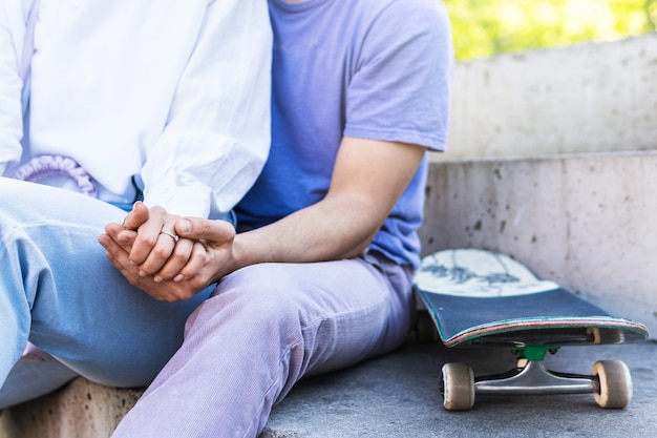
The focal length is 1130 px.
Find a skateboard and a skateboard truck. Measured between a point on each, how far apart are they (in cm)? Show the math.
Skateboard: pixel (516, 325), depth ≈ 121.0 cm
Skateboard truck: pixel (536, 381), depth ≈ 127.0 cm
Gap across the image ≈ 7.6 cm
Depth gap = 127.0 - 121.0 = 6.0 cm
Straight-line distance = √(gap across the image² + depth gap²) = √(7.6² + 6.0²) = 9.7 cm
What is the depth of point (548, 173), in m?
1.742
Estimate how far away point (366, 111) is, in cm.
144.1
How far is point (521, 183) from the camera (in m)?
1.776
